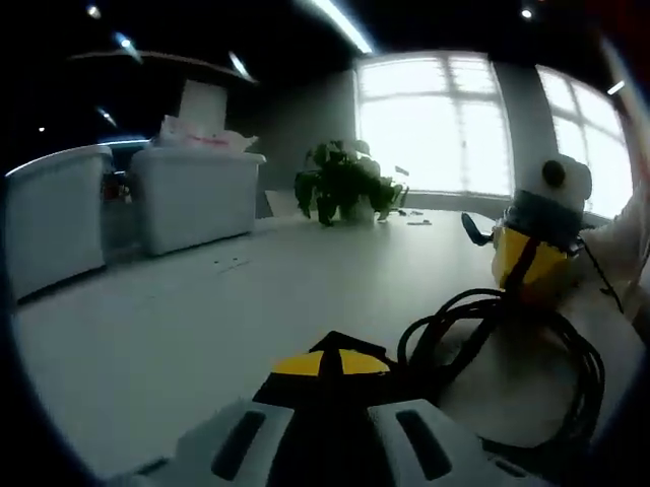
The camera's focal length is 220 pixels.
Can you see whether the white desk at (203, 315) or point (289, 116) is farther from the camera?
point (289, 116)
From where this photo was taken, how far away is the potted plant at (340, 183)? Give it in metres. Number only.
0.72
What's the camera's distance to point (347, 148)? Give it in metres. Number only.
0.74
Say how much deeper point (393, 77) sits than point (170, 351). Give it in metres. Number only.
1.73
please estimate depth for point (184, 295)
Give it in metres. Number only.
0.20
How far is point (359, 83) from where the picture was taken? Give it in metres. Number only.
2.06
If I'm looking through this camera, how far away is point (305, 330)? Give it in metres. Number only.
0.16
How far is the potted plant at (340, 183) from the white desk at (203, 315)? Give it in metres. Number only.
0.64
